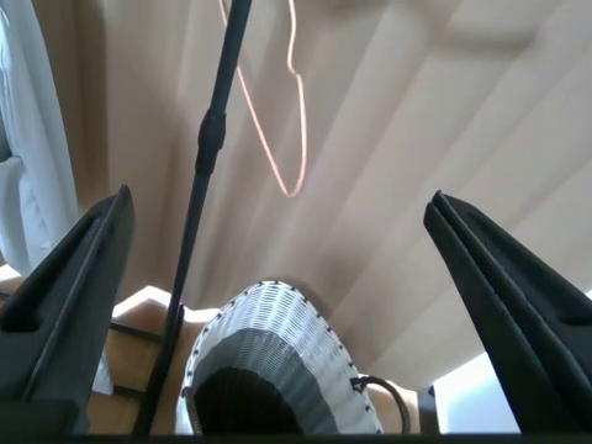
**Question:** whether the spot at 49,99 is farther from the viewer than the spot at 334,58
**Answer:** no

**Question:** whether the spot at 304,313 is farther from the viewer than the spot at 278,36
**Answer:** yes

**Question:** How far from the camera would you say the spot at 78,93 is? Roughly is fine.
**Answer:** 700 mm

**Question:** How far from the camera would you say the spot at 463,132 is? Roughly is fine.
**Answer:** 702 mm

